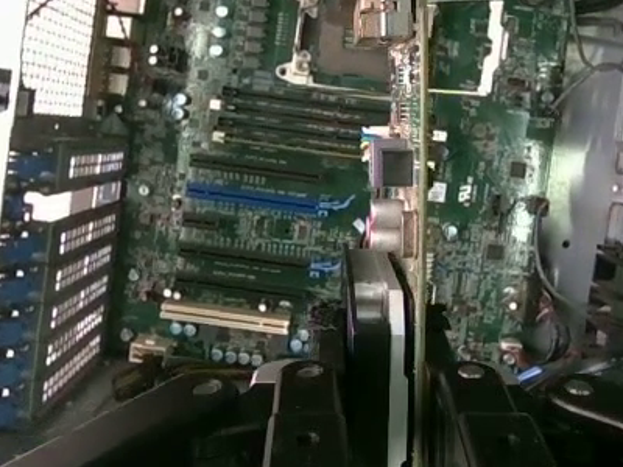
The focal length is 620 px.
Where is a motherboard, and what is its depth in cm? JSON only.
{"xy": [257, 109], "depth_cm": 41.3}
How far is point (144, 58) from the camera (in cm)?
41.1
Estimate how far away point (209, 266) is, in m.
0.417
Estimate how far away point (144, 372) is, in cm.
35.5
